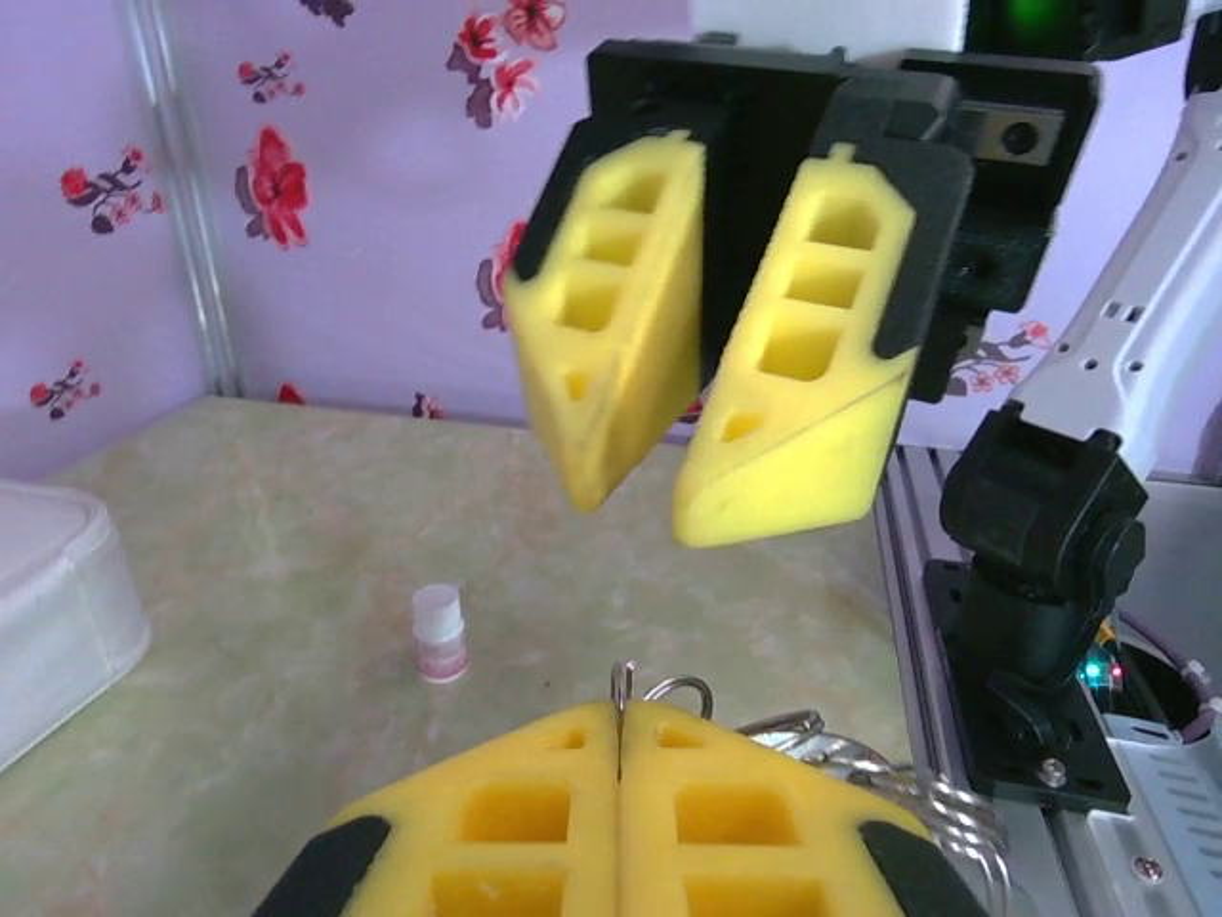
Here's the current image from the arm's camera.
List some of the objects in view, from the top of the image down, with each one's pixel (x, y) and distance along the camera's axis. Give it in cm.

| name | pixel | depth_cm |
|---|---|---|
| small white bottle | [438, 619] | 41.0 |
| white box | [73, 621] | 38.8 |

